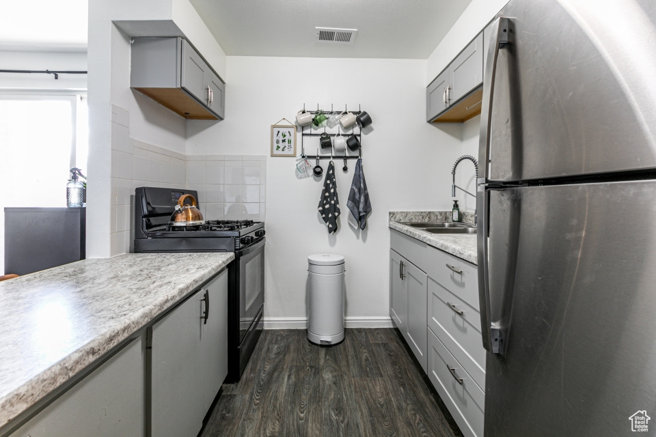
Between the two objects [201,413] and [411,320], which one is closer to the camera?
[201,413]

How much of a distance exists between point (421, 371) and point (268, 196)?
1.83 m

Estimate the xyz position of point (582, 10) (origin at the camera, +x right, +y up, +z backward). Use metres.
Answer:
(0.49, 0.40, -0.56)

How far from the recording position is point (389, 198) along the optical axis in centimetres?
265

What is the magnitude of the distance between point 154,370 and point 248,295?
41.9 inches

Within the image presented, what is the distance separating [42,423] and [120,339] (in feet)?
0.62

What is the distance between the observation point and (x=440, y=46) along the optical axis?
2.33m

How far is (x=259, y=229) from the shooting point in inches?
90.8

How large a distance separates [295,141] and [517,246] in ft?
7.06

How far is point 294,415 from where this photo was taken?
154cm

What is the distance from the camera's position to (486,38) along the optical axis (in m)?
1.63

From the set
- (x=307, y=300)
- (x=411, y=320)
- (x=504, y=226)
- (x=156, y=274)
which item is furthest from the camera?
(x=307, y=300)

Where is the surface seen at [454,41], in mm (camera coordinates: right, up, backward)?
(919, 1293, -2094)

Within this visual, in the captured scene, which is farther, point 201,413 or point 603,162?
point 201,413

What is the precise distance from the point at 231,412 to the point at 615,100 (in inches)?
76.6

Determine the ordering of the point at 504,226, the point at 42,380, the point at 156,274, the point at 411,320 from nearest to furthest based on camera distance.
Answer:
the point at 42,380 < the point at 504,226 < the point at 156,274 < the point at 411,320

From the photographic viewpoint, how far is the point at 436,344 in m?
1.59

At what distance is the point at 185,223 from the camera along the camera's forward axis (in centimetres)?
182

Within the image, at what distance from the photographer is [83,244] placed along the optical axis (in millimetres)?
1678

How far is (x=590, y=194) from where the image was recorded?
21.4 inches

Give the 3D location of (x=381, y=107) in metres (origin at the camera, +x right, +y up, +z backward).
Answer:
(0.49, 1.01, -2.62)

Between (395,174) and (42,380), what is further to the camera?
(395,174)

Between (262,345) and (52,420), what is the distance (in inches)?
74.1
